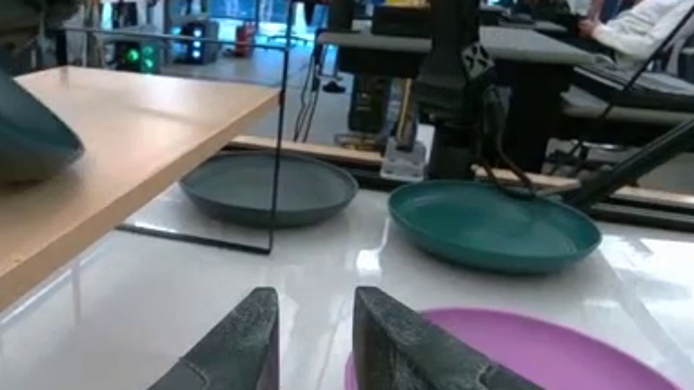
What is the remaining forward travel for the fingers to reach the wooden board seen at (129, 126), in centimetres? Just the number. 24.9
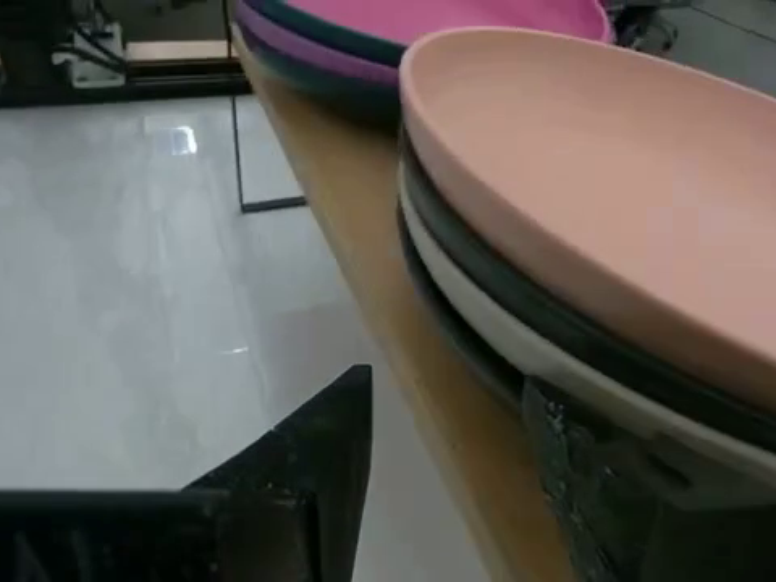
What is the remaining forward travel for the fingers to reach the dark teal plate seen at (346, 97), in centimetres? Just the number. 13.7
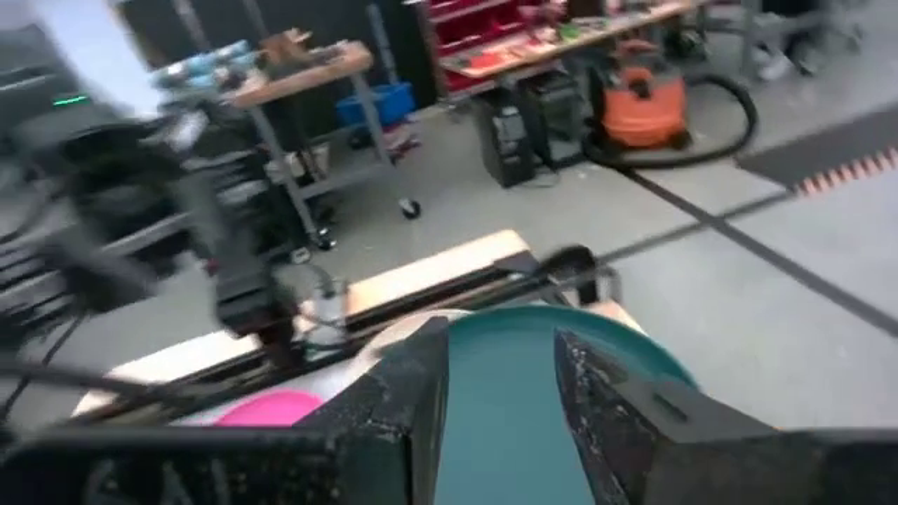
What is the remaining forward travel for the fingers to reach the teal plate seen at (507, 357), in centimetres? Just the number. 16.1
